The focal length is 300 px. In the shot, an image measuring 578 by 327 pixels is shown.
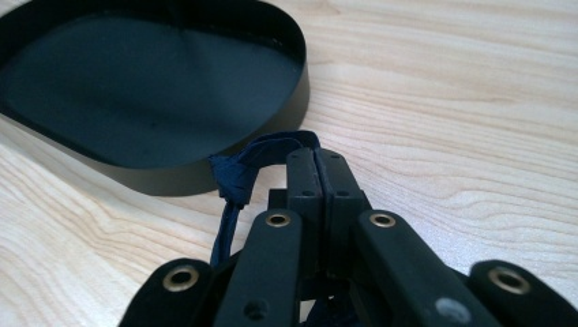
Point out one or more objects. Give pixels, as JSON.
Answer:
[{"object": "dark blue fabric band", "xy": [235, 175]}]

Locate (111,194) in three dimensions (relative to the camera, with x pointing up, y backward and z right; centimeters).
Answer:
(-1.8, -17.3, -10.4)

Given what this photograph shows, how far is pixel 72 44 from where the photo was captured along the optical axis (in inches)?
10.84

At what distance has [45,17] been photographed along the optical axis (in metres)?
0.286

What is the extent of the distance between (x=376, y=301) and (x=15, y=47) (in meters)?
0.373

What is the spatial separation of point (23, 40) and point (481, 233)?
1.309ft

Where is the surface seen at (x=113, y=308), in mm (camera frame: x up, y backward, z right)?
(-67, -136, -81)

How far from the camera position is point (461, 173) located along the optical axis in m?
0.150

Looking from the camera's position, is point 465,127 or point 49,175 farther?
point 49,175

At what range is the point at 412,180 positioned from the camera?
15.2 centimetres

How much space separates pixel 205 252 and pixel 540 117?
19.3 centimetres

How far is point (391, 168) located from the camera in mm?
158

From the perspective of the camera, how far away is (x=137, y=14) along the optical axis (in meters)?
0.285

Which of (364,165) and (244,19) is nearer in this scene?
(364,165)

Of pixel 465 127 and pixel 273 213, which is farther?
pixel 465 127

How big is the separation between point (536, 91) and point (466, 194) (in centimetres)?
8.8

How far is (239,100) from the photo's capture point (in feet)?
0.658

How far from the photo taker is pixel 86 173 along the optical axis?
0.185 meters
